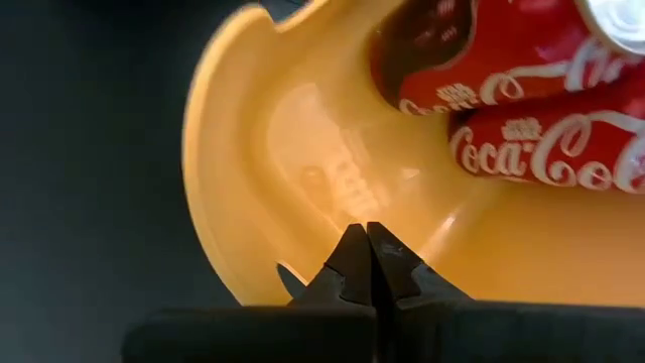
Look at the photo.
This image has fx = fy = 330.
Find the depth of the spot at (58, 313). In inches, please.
7 inches.
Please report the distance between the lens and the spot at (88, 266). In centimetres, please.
17 centimetres.
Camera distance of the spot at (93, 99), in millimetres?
157 millimetres.
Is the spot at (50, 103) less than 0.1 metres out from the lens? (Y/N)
N.
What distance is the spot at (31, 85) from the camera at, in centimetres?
15 centimetres.
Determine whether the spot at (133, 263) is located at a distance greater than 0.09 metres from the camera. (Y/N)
Y.
